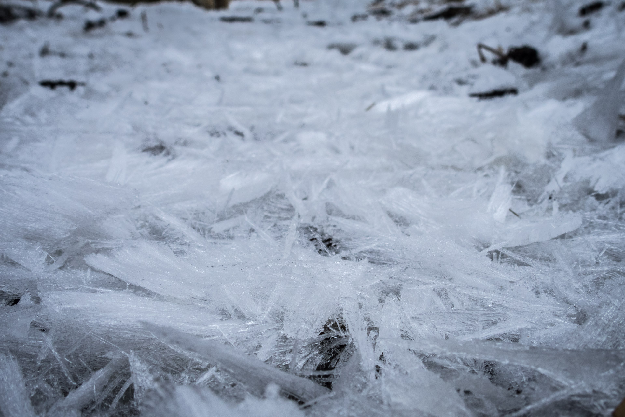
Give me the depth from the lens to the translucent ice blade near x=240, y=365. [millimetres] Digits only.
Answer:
107
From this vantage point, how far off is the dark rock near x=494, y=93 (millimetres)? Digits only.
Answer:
273
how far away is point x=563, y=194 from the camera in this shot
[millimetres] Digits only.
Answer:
167
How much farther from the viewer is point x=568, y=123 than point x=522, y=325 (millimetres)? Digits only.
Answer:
95
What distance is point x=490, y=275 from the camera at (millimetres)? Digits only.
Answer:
130
